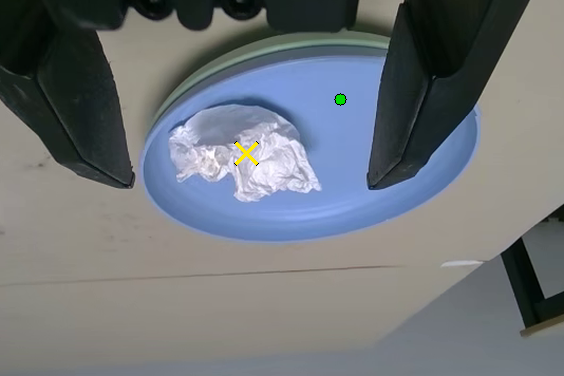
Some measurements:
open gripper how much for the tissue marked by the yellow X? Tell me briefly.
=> It measures about 65 millimetres.
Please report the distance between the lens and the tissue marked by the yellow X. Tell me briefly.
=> Its depth is about 201 millimetres.
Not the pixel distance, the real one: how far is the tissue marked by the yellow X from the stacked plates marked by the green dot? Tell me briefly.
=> Roughly 65 millimetres.
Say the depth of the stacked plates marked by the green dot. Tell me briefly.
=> I'd estimate 227 millimetres.
